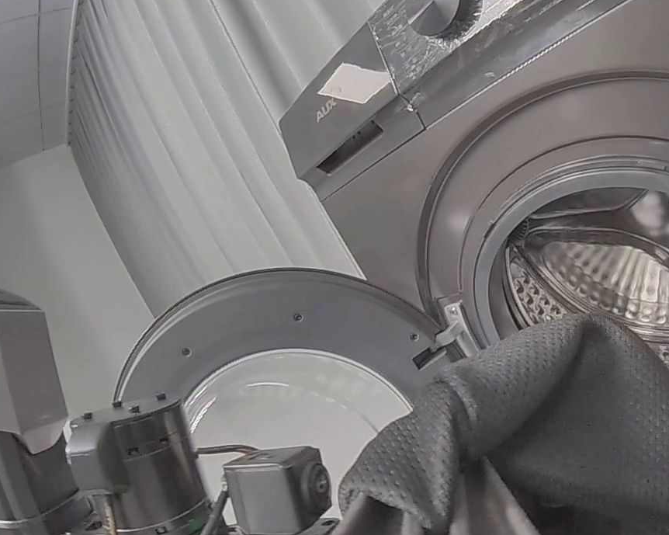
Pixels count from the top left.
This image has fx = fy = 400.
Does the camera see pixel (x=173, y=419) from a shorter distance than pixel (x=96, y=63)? Yes
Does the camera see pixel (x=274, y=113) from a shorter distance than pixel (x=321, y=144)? No
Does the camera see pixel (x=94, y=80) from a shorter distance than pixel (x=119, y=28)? No
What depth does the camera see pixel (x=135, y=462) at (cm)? 17
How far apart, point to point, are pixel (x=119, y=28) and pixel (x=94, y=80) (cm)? 88
